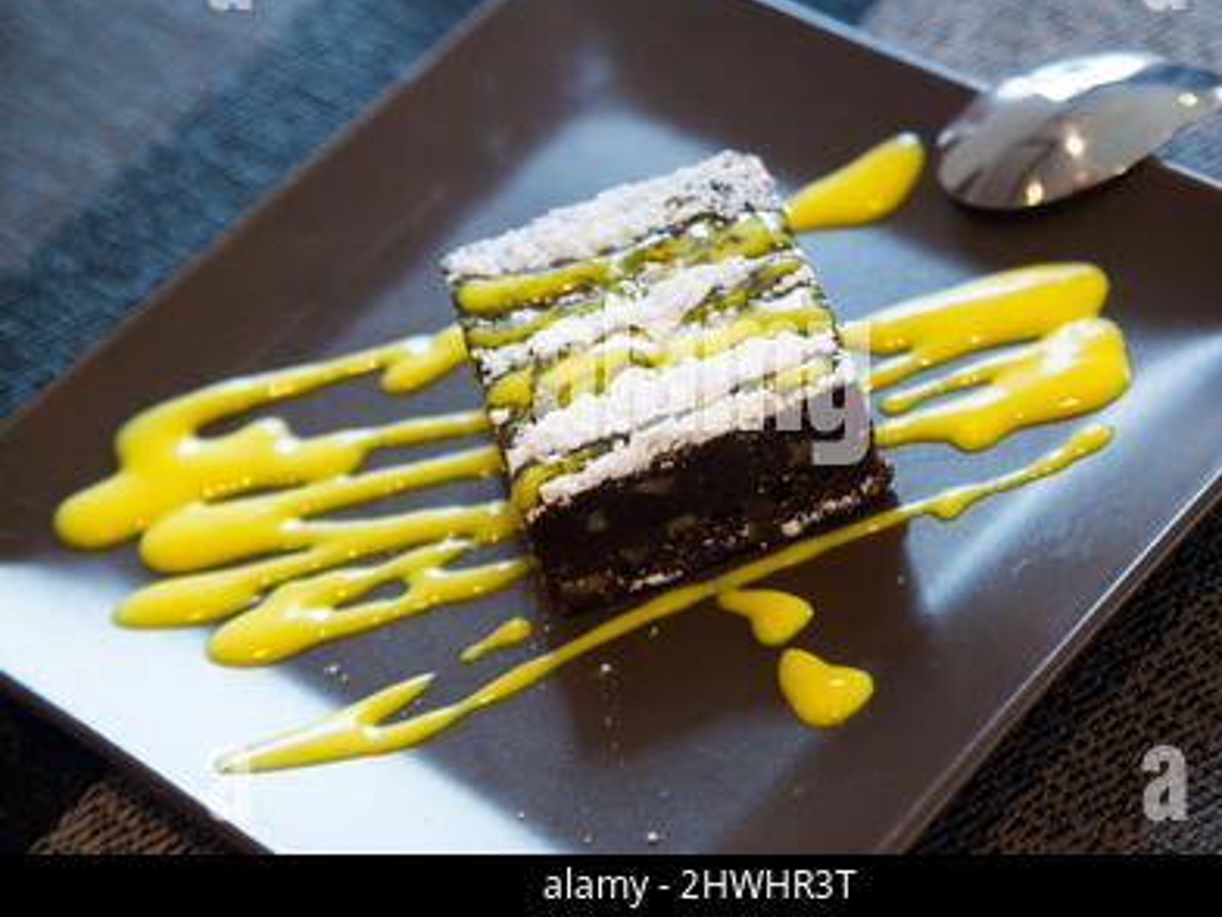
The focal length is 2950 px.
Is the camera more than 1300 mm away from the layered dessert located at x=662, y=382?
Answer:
No.
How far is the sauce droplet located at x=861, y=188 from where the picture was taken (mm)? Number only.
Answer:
581
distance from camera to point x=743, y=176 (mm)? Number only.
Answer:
553
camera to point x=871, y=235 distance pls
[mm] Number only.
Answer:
576
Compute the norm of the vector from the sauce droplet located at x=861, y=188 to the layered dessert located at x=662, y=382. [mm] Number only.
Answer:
82
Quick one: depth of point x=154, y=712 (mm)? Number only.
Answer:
519
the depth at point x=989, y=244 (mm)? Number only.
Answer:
569
